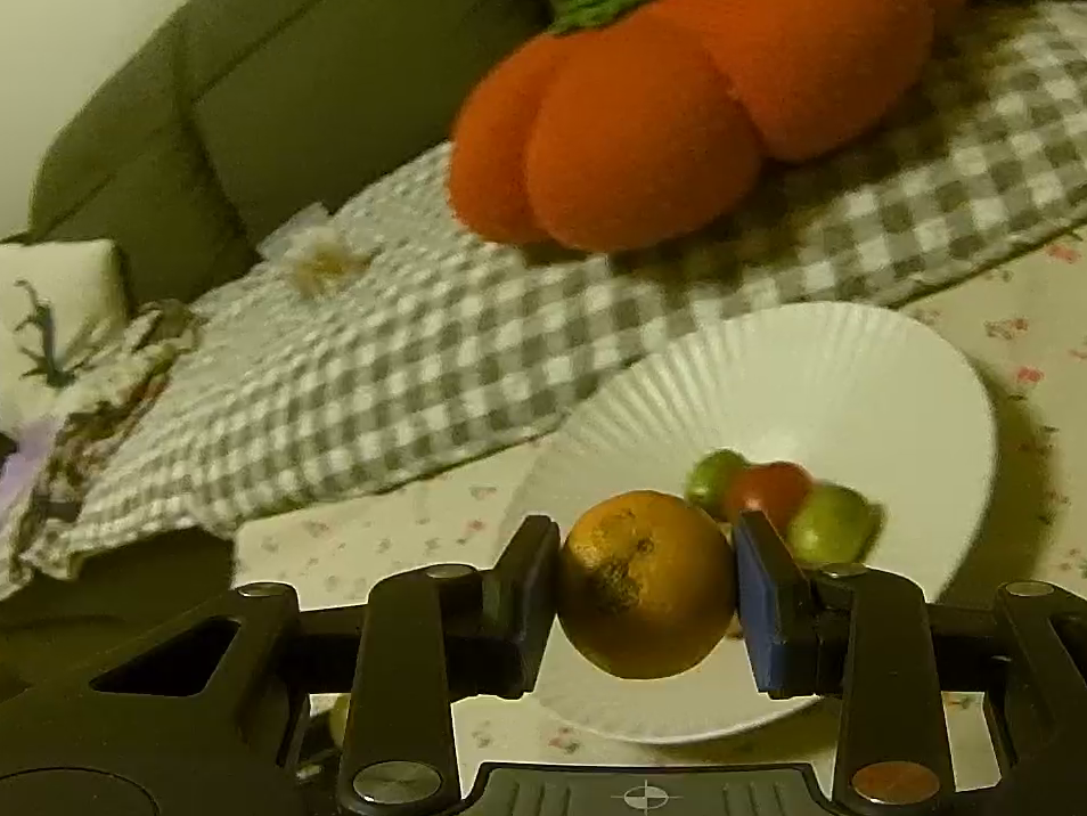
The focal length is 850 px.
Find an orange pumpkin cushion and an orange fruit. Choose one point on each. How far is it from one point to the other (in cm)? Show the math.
Orange pumpkin cushion: pixel (644, 151), depth ≈ 41.5 cm
Orange fruit: pixel (644, 563), depth ≈ 12.2 cm
Difference across the image ≈ 12.3 cm
Depth difference = 41.5 − 12.2 = 29.3 cm
Distance = √(difference across the image² + depth difference²) = √(12.3² + 29.3²) = 31.8 cm
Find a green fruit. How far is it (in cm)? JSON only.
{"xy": [833, 527], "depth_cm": 28.8}
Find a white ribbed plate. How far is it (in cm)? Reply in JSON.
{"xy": [852, 393], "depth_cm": 34.9}
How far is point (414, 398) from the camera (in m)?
0.523
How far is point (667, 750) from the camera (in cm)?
28.3
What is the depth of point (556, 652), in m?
0.309
